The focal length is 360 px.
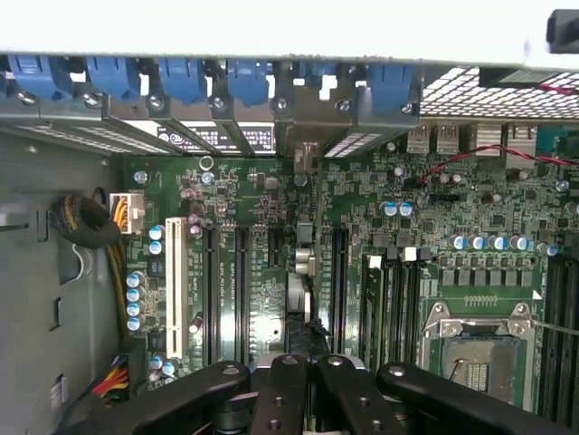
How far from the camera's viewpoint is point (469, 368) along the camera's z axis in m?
0.234

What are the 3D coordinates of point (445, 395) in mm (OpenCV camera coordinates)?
(40, 44, 90)

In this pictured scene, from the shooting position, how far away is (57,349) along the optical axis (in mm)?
170

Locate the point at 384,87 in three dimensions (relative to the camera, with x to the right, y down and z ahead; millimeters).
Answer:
(28, -39, 104)

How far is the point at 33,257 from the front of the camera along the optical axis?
15.2cm

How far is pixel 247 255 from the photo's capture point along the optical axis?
0.743 ft

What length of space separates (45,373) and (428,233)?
221 millimetres

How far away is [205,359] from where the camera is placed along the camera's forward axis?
22.8 centimetres

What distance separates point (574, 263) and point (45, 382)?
0.304m

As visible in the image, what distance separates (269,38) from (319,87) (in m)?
0.044

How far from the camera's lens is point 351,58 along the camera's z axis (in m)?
0.075

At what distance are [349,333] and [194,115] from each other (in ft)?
0.561

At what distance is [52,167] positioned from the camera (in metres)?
0.163

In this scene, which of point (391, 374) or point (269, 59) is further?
point (391, 374)

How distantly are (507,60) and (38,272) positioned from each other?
185 mm

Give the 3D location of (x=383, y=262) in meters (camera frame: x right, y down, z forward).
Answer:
(0.058, 0.025, 0.220)

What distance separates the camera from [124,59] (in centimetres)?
9.9

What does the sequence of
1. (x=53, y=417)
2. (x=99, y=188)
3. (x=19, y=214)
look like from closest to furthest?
(x=19, y=214)
(x=53, y=417)
(x=99, y=188)

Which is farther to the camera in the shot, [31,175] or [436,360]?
[436,360]

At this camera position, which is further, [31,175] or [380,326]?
[380,326]

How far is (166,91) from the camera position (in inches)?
4.15

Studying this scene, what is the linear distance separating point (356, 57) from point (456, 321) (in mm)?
208

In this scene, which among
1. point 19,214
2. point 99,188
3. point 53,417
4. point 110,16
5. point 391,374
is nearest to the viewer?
point 110,16
